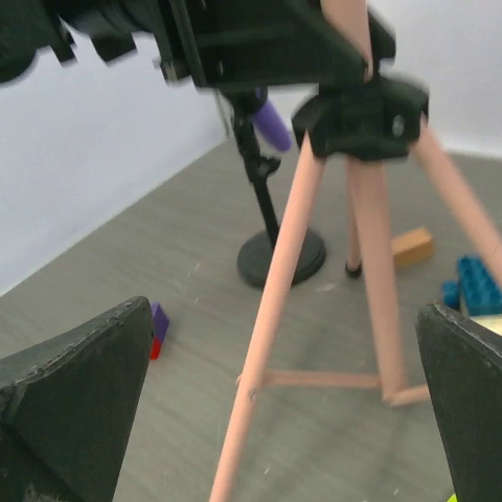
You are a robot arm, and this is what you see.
If the black leg hub at (362, 116) swapped spots with whatever lies at the centre of the frame, would the centre item head left or right?
=> right
If a second camera were placed far out along the first camera's view direction, facing back at it, which object would it see as closer, the legs at (273, 315) or the purple-headed microphone at (273, 124)?
=> the purple-headed microphone
If the purple-headed microphone at (273, 124) gets picked up only if it is not closer to the camera than the legs at (273, 315), does the purple-headed microphone at (273, 124) get picked up?
=> yes
Answer false or true: the black leg hub at (362, 116) is to the left of the legs at (273, 315).
=> false
As a shutter curtain closes across the frame starting from the left, which is hidden last, the wooden block at (411, 248) or the purple-headed microphone at (273, 124)?
=> the wooden block
Would the wooden block at (411, 248) need a longer hook than the black leg hub at (362, 116) to pull it in to the camera?
=> yes
